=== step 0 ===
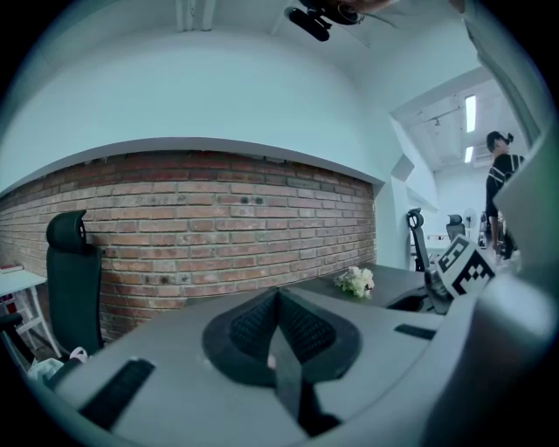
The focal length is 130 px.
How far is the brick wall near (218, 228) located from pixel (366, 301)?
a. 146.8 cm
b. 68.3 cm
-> b
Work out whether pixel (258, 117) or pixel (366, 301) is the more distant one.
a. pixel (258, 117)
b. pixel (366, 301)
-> a
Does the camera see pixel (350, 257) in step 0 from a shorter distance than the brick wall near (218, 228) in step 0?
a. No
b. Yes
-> a
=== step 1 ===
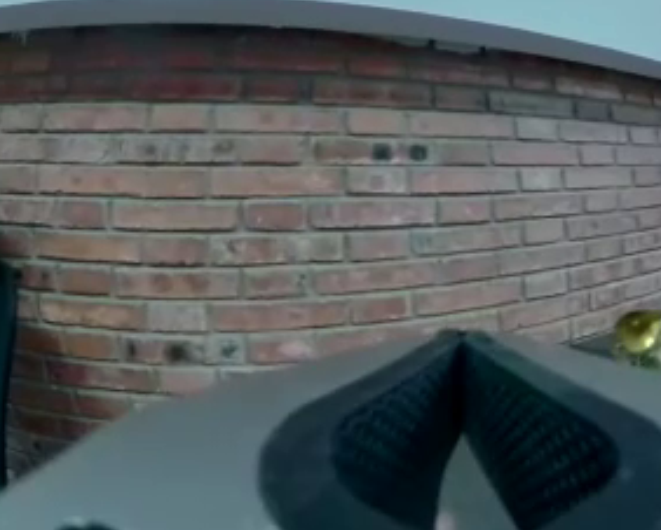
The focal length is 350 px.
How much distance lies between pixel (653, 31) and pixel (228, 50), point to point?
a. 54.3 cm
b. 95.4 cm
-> b
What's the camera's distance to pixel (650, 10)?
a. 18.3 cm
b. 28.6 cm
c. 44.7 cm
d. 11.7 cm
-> c
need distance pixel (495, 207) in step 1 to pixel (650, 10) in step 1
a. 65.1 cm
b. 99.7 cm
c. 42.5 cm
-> a
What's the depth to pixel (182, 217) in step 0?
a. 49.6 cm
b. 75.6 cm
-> a
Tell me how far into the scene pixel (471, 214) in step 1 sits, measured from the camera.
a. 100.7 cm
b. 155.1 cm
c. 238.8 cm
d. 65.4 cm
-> d
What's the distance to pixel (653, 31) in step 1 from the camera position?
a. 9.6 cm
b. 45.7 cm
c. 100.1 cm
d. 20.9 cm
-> b
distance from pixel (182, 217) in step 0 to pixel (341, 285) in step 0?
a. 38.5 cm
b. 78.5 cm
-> b
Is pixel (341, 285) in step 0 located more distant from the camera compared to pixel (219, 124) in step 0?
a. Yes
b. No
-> a
